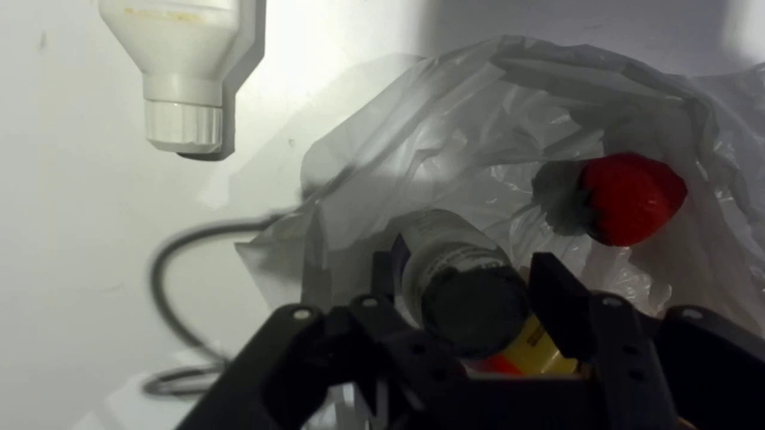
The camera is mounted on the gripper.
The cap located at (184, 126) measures 2 centimeters across.
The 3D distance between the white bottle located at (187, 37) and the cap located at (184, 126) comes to 4 centimeters.
